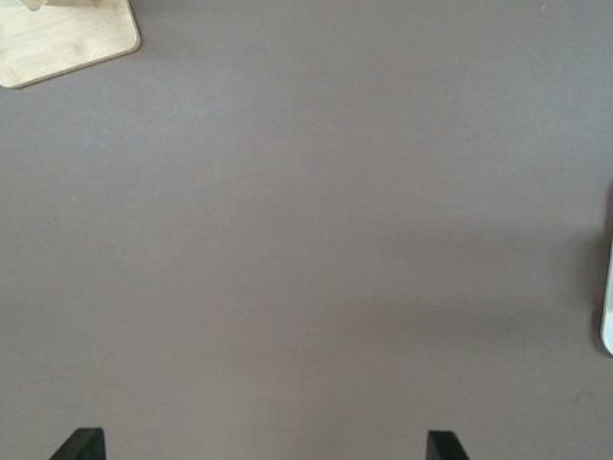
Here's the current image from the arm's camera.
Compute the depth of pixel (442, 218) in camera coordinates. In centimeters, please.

60.9 cm

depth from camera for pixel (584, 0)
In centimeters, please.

58.1 cm

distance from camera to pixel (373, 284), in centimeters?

61.8 cm

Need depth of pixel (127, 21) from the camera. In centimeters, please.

57.9 cm

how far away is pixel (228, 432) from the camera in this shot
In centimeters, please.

63.9 cm

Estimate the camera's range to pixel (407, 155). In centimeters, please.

60.1 cm

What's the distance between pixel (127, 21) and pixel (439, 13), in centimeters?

32.9 cm

